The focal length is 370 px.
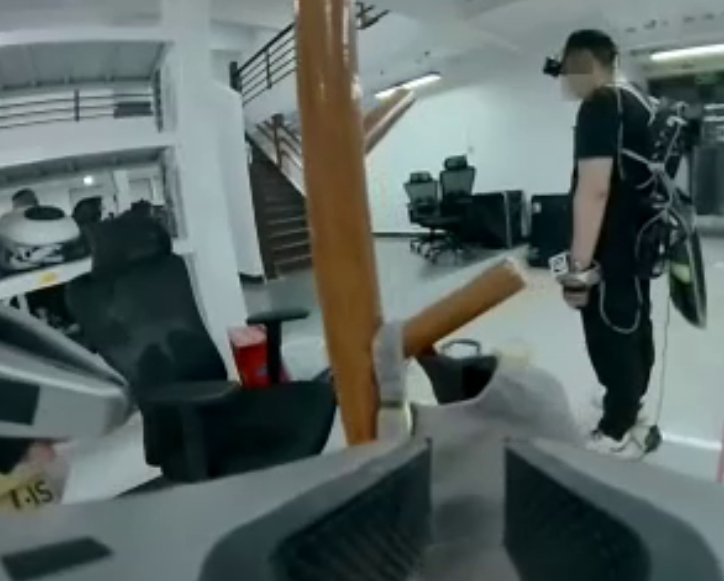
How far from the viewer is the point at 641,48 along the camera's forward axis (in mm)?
2938

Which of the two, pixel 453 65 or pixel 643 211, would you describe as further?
pixel 453 65

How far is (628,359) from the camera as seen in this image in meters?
1.05

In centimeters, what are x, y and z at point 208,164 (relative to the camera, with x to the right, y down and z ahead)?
(-79.5, -61.4, 184.1)

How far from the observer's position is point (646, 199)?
0.87m

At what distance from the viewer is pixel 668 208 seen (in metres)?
0.86

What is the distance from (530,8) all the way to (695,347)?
3.14 meters

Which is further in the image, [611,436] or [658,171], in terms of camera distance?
[611,436]

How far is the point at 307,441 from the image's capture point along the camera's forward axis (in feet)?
3.61

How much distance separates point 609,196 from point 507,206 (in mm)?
3176

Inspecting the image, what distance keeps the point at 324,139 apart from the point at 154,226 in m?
1.30

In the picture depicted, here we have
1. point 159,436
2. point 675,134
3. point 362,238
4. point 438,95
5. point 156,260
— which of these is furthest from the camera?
point 438,95

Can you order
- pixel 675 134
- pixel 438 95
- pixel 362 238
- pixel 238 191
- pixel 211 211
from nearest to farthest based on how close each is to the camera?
pixel 362 238 → pixel 675 134 → pixel 211 211 → pixel 238 191 → pixel 438 95

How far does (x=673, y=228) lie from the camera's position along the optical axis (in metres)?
0.89

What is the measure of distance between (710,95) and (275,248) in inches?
232.72

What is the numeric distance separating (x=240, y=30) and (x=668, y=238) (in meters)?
6.92

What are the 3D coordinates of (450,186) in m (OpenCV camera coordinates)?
(0.980, -1.179, 4.019)

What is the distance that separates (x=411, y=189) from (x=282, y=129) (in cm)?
233.7

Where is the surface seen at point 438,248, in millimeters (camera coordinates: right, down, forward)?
(888, -490, 4291)

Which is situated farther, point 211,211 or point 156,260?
point 211,211

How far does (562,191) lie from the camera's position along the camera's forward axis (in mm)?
3638

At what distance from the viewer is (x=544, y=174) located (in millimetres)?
3741

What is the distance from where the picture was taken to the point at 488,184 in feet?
14.28
